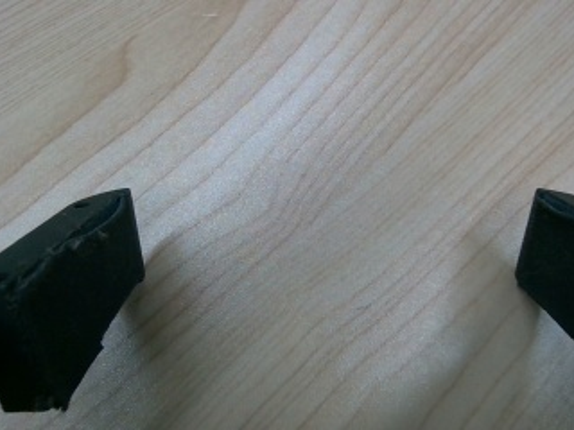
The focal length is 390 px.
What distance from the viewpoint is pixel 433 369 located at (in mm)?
87

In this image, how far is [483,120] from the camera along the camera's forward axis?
110 millimetres

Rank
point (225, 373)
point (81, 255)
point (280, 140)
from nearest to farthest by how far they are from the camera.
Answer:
point (81, 255) → point (225, 373) → point (280, 140)

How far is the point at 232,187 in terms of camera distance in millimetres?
105

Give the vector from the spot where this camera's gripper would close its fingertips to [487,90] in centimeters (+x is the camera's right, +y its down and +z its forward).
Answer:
(4.6, -4.4, 0.2)

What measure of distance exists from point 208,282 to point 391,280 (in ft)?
0.15

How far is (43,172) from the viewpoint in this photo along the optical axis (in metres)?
0.11

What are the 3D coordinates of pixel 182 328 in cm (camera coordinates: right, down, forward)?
(-2.5, 2.7, 9.2)

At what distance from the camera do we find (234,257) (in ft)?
0.32

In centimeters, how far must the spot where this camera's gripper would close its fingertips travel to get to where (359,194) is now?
1.6

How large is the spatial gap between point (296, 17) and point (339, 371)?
0.355 feet

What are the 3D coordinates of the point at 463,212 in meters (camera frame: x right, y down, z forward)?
(0.046, -0.001, 0.100)

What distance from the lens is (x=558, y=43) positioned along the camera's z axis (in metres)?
0.12

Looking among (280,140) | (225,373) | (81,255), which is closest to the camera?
(81,255)

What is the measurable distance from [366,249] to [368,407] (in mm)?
36

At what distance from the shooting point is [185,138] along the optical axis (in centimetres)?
11.1

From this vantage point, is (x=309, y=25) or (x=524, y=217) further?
(x=309, y=25)

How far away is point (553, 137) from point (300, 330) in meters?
0.09

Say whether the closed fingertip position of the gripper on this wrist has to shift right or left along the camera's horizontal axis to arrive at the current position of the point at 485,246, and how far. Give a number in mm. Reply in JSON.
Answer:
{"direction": "right", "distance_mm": 36}

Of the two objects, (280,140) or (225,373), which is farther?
(280,140)

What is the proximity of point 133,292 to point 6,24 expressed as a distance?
0.338 ft

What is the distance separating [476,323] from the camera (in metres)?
0.09

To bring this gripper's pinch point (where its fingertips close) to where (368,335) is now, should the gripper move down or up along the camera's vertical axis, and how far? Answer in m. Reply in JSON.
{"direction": "down", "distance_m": 0.022}

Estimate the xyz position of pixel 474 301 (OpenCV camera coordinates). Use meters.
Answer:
(0.045, 0.021, 0.092)

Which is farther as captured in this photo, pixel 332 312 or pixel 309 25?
pixel 309 25

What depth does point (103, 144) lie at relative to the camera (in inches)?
4.37

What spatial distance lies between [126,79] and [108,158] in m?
0.03
